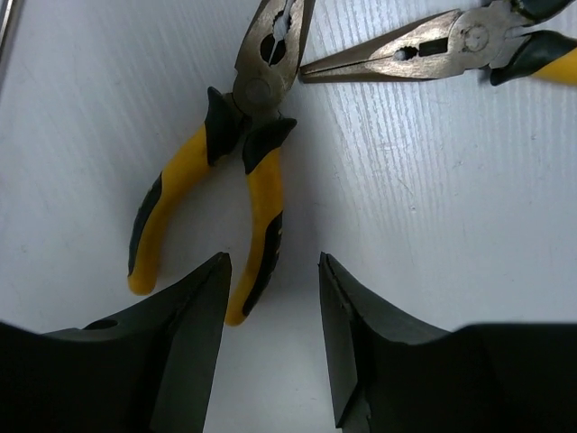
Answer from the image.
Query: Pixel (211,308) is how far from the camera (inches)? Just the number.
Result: 4.6
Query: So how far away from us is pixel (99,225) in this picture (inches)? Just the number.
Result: 6.3
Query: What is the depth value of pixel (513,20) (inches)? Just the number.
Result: 4.6
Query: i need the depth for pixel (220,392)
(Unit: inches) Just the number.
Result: 7.8
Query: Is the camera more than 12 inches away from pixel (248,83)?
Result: no
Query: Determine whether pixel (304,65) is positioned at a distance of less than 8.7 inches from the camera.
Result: yes
